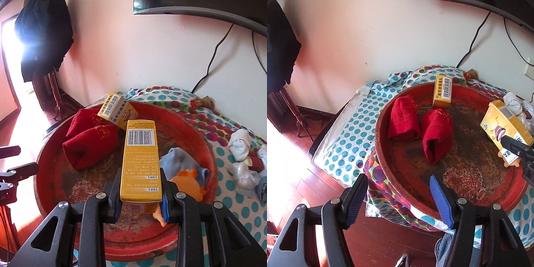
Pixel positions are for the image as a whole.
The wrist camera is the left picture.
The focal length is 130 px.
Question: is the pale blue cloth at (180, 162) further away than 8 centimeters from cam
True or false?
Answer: True

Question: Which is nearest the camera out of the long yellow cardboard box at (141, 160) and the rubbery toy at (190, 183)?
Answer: Closer: the long yellow cardboard box

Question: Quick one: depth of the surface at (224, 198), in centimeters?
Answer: About 15.4 centimeters from the camera.

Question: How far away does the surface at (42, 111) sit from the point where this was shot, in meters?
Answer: Close to 1.616 meters.

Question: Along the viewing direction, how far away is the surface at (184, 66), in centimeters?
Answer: I'd estimate 37.1 centimeters.

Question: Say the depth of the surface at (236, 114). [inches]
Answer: Approximately 11.9 inches.

